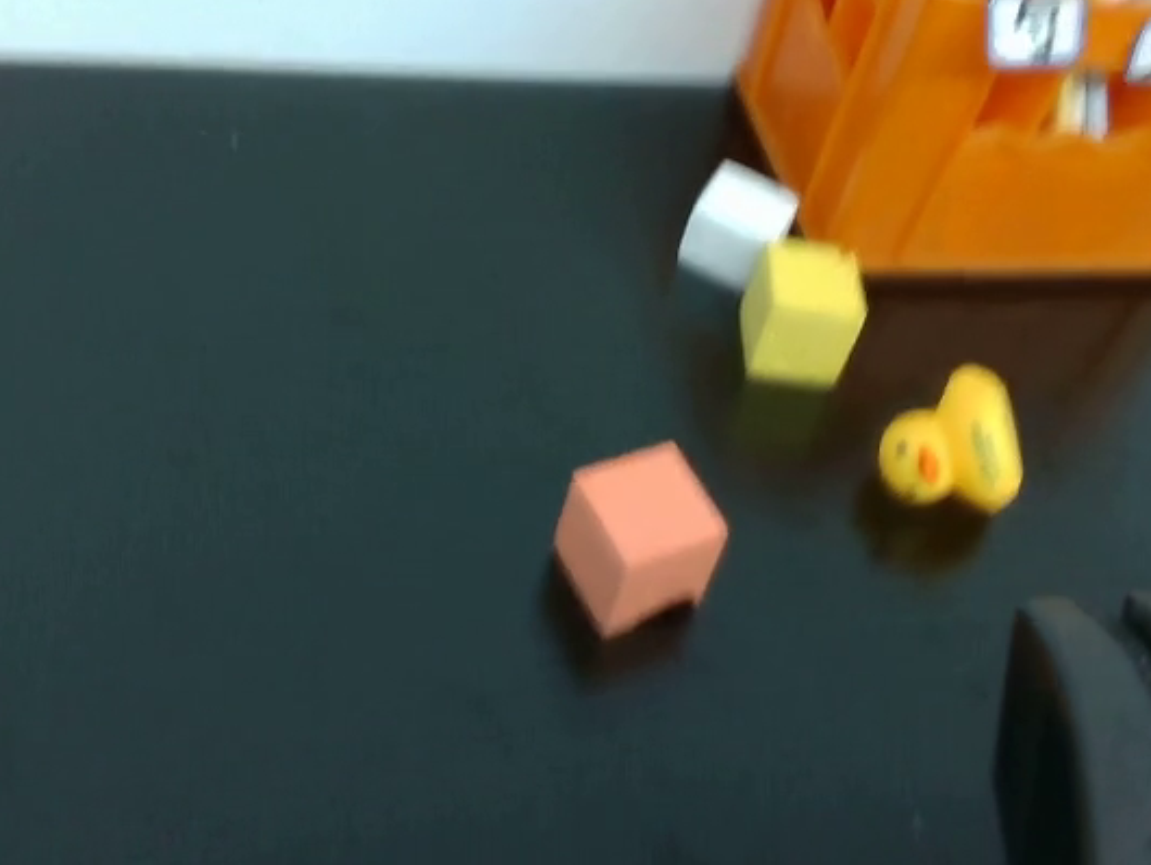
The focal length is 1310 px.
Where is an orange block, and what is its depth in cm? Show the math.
Position in the image: (641, 529)
Endpoints: (564, 566), (713, 505)
Size in pixels = √((713 - 564)² + (566 - 505)²) = 161 px
True size ≈ 5.5 cm
Distance = focal length · true size / size in pixels = 1310 · 5.5 / 161 = 44.8 cm
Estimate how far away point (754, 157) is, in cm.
63.2
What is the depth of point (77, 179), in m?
0.524
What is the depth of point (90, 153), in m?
0.536
